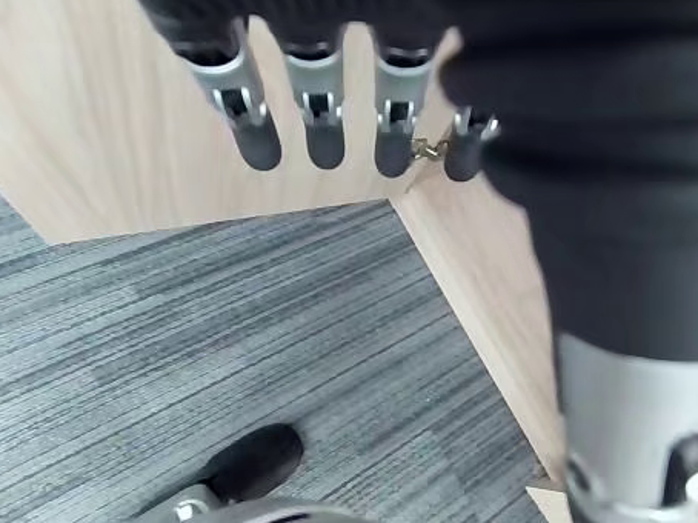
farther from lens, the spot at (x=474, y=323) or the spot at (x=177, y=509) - The spot at (x=474, y=323).
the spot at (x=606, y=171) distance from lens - 1.8in.
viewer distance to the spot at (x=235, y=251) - 23.9in.
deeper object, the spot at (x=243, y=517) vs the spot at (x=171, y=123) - The spot at (x=171, y=123).
